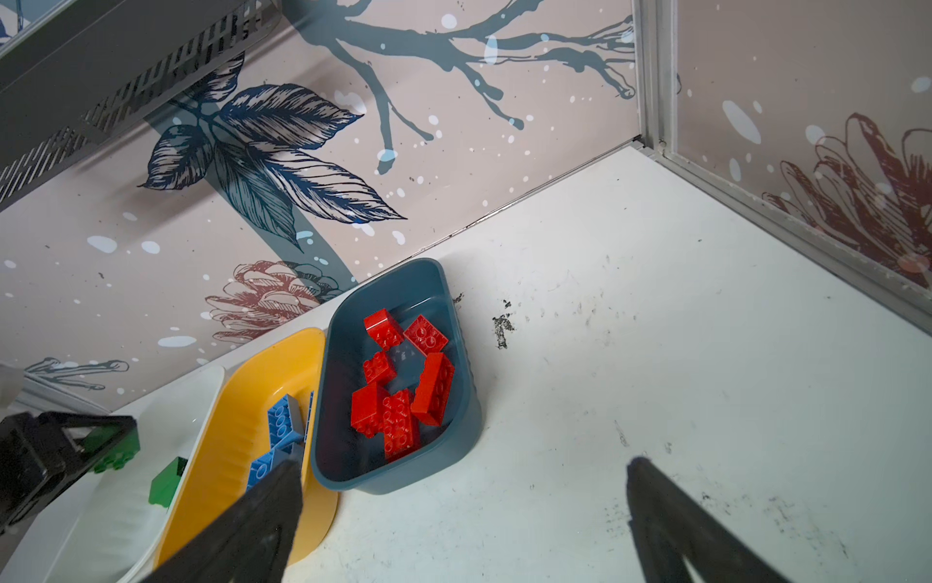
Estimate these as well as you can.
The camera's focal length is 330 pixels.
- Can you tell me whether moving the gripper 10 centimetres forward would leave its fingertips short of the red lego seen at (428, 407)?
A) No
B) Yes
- B) Yes
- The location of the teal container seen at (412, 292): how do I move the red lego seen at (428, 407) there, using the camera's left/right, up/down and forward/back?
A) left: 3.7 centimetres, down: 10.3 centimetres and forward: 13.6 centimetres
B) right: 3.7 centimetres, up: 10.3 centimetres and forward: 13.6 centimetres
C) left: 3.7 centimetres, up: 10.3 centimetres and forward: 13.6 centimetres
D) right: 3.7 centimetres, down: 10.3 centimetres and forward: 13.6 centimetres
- C) left: 3.7 centimetres, up: 10.3 centimetres and forward: 13.6 centimetres
